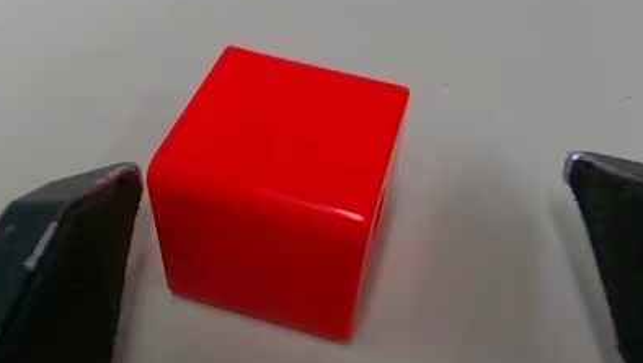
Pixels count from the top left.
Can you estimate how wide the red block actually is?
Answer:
3.1 cm
